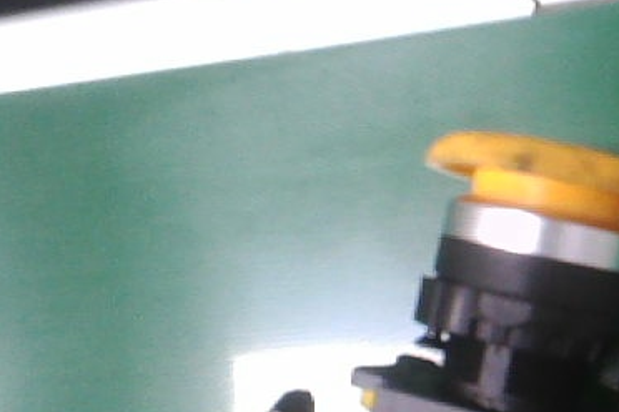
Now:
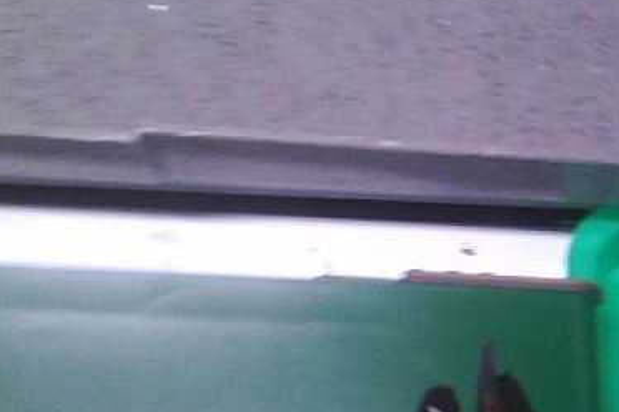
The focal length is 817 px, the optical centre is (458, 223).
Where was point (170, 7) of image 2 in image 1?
out of view
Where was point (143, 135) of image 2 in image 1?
out of view
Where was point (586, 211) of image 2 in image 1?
out of view
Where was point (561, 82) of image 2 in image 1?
out of view
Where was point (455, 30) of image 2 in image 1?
out of view
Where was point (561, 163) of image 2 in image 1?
out of view
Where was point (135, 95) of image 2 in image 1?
out of view
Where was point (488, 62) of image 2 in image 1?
out of view
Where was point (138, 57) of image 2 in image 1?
out of view
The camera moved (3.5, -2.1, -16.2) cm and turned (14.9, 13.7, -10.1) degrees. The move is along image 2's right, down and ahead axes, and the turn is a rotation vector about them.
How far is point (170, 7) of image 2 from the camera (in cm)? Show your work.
Same point in image 1: out of view, so can't triangulate
Depth ~ 33.8 cm
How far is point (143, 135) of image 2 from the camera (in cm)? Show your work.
Same point in image 1: out of view, so can't triangulate
Depth ~ 31.5 cm
